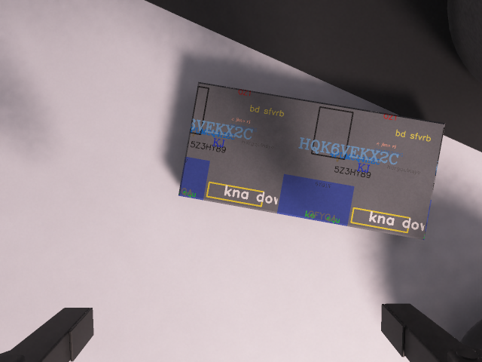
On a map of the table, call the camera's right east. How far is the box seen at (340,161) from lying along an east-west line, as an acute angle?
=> 10°
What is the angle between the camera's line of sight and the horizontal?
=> 88°
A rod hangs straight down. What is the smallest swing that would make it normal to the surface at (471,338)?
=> 76°
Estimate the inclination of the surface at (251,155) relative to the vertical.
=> 90°
